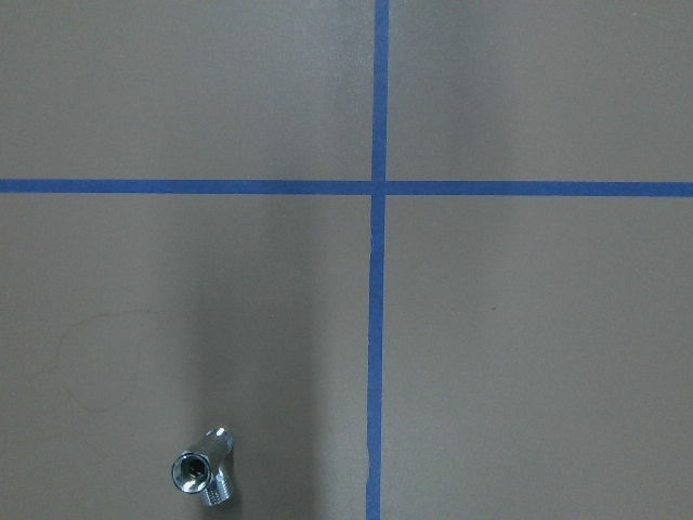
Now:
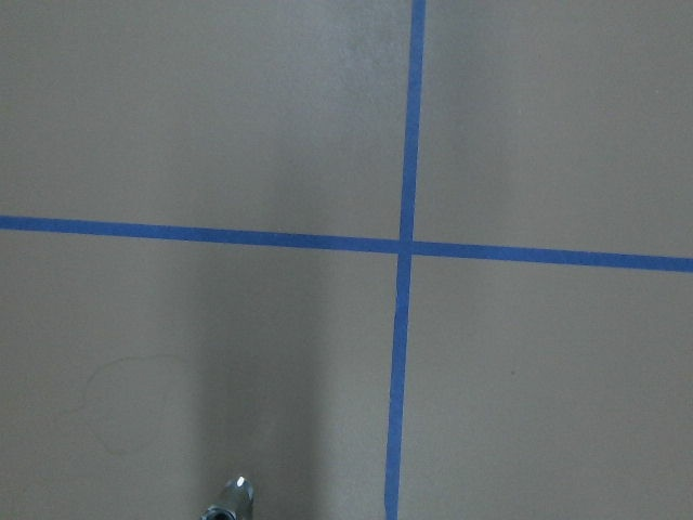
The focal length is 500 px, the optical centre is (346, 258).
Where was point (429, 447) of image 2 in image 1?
[410, 390]
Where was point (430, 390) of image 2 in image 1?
[409, 332]
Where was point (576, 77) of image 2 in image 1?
out of view
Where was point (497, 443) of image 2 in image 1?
[480, 383]
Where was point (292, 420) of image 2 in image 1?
[270, 368]
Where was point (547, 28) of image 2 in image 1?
out of view
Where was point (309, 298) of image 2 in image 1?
[282, 243]
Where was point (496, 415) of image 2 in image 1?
[478, 355]
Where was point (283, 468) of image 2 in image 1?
[262, 417]
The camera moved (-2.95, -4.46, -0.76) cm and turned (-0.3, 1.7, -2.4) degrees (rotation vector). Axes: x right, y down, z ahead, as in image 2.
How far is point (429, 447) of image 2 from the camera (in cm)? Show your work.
In image 1: (410, 390)
Lens distortion: small
Without the rotation = (410, 390) rotated by (0.3, -1.7, 2.4) degrees = (389, 389)
Parallax in y = 389 - 447 = -58 px
Pixels from centre = 389 - 258 = 131 px
Depth = (focal length * move down - pixels from centre * move ahead) / parallax = (500 * (-4.46) - 131 * (-0.76)) / (-58) = (-2230 - (-99.56)) / (-58) = -2130.44 / (-58) = 36.7 cm
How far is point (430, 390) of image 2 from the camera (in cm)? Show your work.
In image 1: (409, 332)
Lens distortion: small
Without the rotation = (409, 332) rotated by (0.3, -1.7, 2.4) degrees = (391, 331)
Parallax in y = 331 - 390 = -59 px
Pixels from centre = 331 - 258 = 73 px
Depth = (focal length * move down - pixels from centre * move ahead) / parallax = (500 * (-4.46) - 73 * (-0.76)) / (-59) = (-2230 - (-55.48)) / (-59) = -2174.52 / (-59) = 36.9 cm
